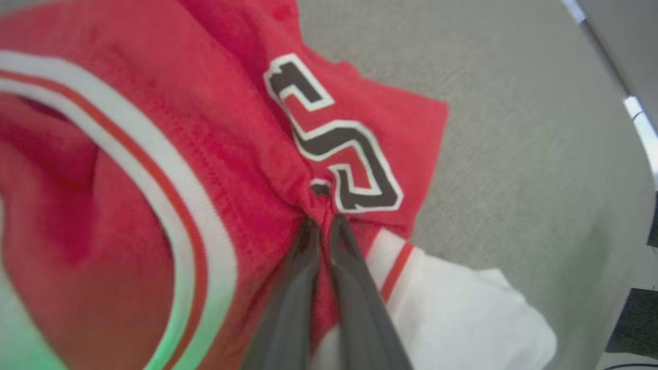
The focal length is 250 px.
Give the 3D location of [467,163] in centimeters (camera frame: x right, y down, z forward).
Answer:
(10.0, -0.9, 18.0)

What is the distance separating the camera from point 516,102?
0.727 feet

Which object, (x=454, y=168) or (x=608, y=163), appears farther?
(x=608, y=163)

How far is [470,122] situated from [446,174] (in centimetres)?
5.4

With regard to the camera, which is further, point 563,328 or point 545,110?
point 545,110

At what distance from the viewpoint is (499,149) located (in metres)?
0.20

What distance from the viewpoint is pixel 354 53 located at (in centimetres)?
17.7

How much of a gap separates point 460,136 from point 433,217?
0.07 meters

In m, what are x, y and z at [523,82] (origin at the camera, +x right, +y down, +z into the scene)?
(0.184, -0.088, 0.235)

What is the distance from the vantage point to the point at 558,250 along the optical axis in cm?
19.6

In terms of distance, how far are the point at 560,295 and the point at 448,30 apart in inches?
9.24

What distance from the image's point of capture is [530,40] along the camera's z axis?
0.877ft

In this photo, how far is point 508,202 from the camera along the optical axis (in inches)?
7.29

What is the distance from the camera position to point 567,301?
7.51 inches

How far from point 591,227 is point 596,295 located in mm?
60

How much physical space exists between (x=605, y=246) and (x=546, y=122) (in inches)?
5.19

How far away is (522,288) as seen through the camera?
6.84 inches

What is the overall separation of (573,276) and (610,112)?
242mm

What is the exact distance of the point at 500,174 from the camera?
0.622 feet

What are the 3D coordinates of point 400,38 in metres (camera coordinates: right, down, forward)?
(0.056, -0.107, 0.196)

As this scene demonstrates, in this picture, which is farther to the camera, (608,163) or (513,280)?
(608,163)
